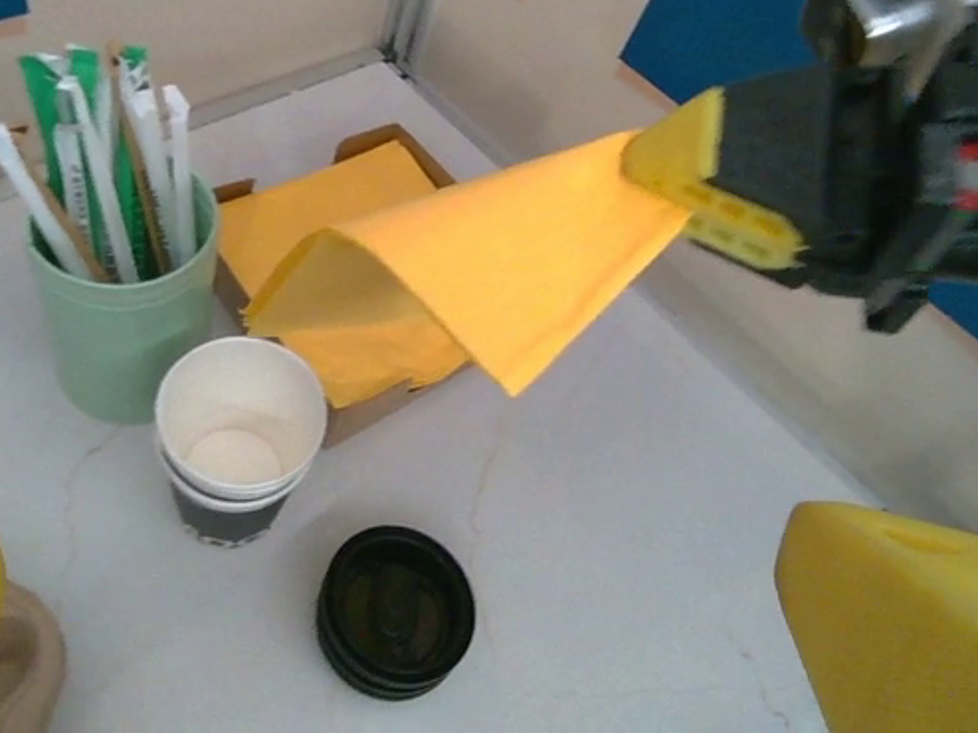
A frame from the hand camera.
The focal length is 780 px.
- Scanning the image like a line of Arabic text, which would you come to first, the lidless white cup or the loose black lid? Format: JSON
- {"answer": "the loose black lid"}
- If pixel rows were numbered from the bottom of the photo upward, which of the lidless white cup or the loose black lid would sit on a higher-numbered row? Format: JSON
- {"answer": "the lidless white cup"}
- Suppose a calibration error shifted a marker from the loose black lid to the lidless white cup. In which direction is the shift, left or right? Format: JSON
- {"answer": "left"}
